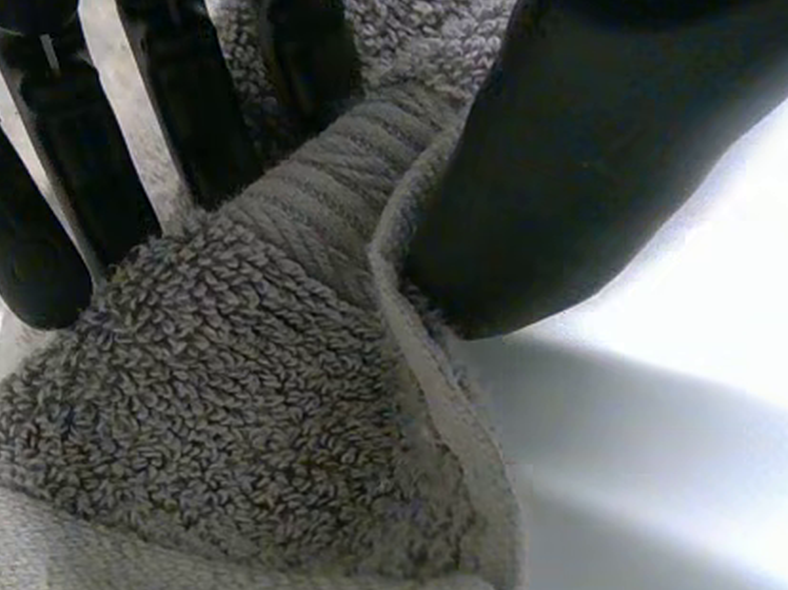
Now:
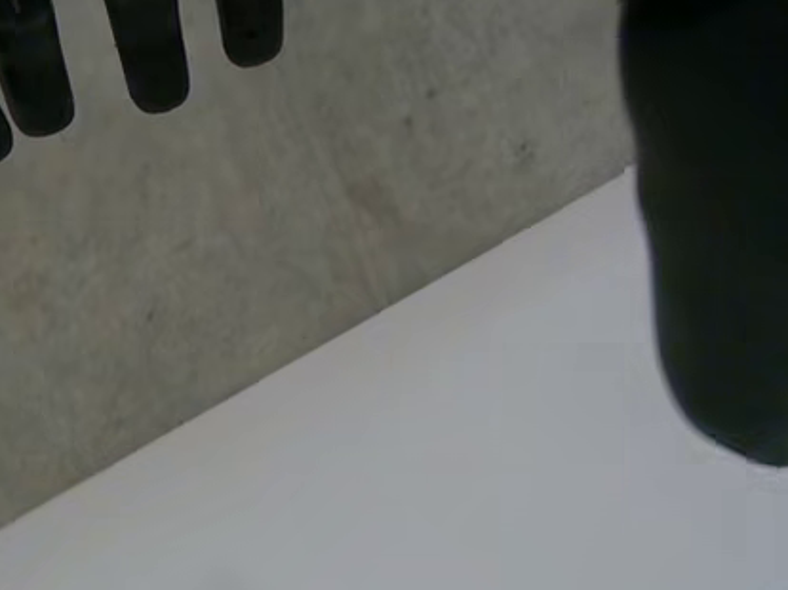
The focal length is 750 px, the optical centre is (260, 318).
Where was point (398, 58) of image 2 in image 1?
out of view
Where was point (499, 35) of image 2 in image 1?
out of view
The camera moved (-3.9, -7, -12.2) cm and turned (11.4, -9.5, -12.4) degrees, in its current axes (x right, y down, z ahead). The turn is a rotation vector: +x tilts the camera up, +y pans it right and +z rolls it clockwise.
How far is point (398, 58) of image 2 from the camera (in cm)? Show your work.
Match in image 1: out of view, so can't triangulate
Depth by eye: about 71.7 cm
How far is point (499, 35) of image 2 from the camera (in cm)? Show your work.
Match in image 1: out of view, so can't triangulate
Depth by eye: about 75.2 cm
